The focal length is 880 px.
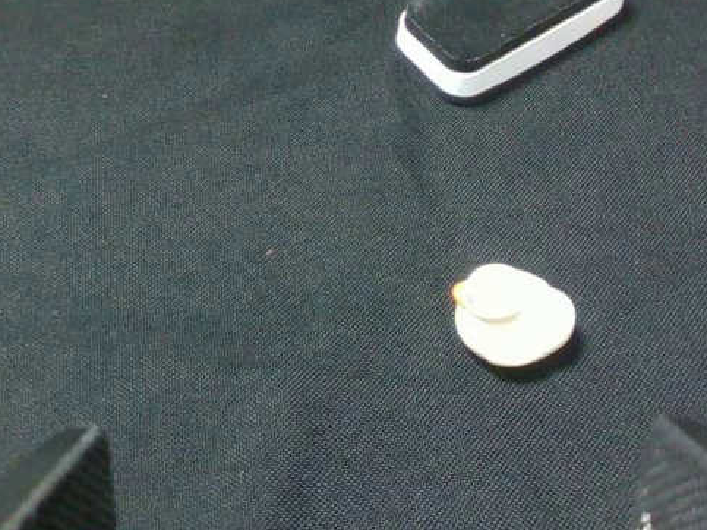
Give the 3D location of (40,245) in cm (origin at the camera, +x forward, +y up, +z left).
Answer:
(41.9, 0.9, 14.8)

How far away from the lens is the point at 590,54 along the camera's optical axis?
19.28 inches

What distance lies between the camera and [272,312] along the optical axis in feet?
1.315

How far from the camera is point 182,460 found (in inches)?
14.28

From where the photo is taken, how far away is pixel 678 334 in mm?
396

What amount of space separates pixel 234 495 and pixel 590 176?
0.232m

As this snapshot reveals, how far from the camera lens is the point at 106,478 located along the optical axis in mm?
122

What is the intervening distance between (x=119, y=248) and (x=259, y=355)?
0.089 m

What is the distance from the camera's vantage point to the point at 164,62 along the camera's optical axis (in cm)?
48.5

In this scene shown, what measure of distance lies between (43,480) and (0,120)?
400mm

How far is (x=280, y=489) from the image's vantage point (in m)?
0.356

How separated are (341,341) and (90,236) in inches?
5.22

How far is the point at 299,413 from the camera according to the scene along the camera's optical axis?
37.4cm

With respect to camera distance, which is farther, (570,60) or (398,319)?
(570,60)

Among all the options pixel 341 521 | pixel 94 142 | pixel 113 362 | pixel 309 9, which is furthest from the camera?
pixel 309 9

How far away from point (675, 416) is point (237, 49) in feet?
0.962

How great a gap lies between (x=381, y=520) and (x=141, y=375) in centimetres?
12.0

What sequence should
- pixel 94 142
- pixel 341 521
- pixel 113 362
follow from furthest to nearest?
pixel 94 142 > pixel 113 362 > pixel 341 521

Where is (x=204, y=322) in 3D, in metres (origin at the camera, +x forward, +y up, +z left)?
(0.398, -0.026, 0.067)

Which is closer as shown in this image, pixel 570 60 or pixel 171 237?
pixel 171 237

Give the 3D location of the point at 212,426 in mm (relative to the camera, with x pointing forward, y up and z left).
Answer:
(371, -68, 59)

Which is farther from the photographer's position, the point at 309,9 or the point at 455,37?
the point at 309,9

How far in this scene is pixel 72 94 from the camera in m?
0.471
